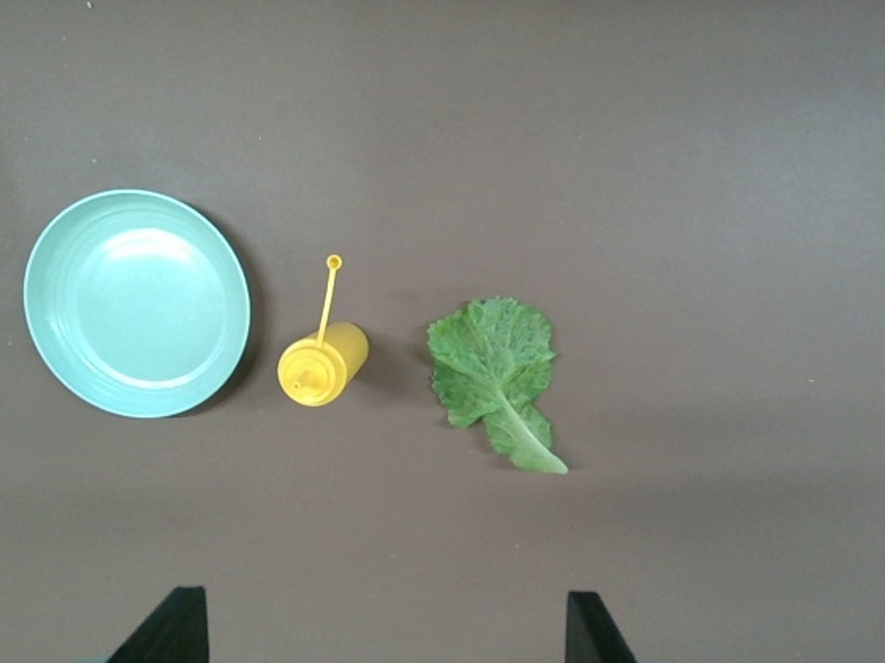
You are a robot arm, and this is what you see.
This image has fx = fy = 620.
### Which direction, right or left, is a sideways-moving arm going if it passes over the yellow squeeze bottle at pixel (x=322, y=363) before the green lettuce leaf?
right

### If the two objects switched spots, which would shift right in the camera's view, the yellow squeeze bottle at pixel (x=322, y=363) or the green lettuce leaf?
the yellow squeeze bottle

